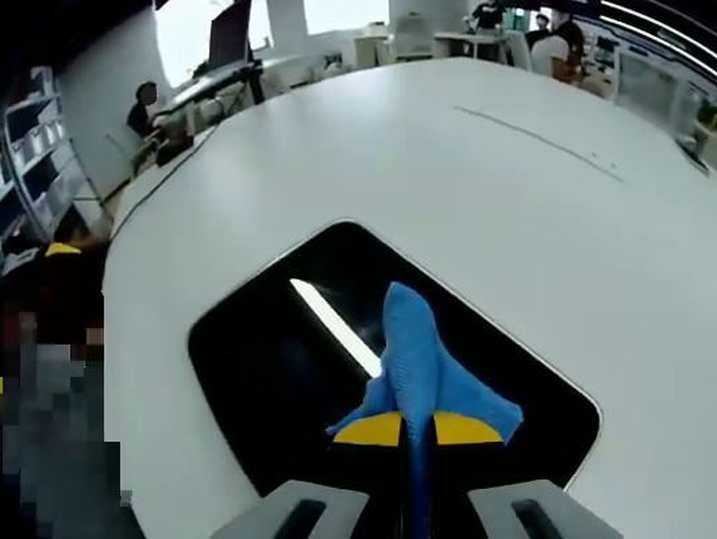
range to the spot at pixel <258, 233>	245 mm.
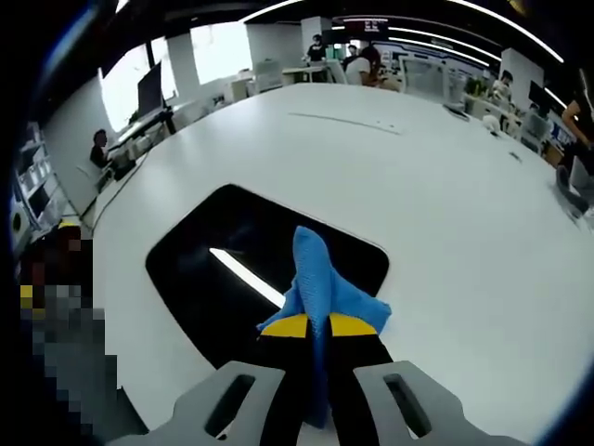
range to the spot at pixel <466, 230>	169 mm.
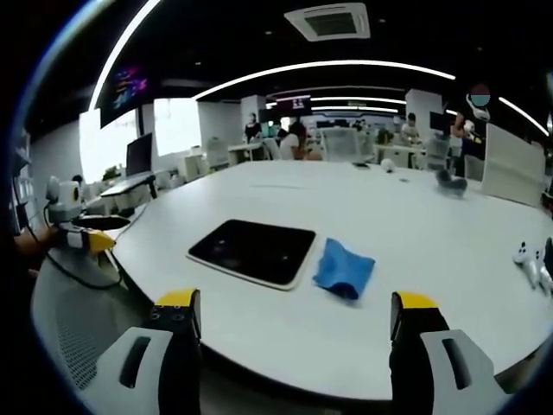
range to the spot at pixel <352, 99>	4917 mm.
